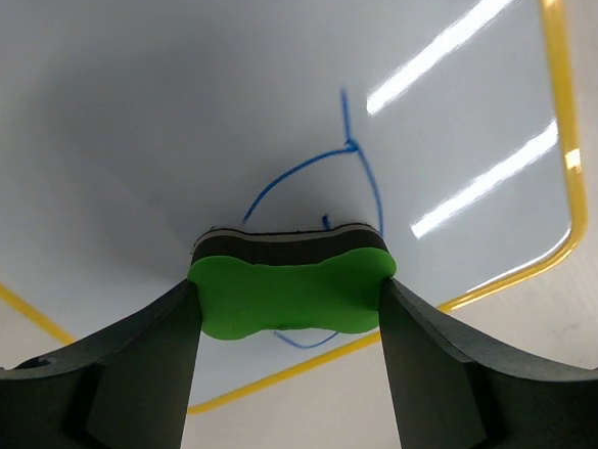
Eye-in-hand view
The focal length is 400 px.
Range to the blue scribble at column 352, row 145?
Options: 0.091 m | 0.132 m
0.132 m
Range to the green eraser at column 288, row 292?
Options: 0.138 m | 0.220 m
0.138 m
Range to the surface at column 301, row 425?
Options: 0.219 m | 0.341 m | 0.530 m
0.219 m
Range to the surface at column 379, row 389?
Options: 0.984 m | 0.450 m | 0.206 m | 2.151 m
0.206 m
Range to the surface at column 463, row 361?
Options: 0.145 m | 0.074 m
0.074 m
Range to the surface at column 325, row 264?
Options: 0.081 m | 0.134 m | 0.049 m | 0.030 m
0.134 m
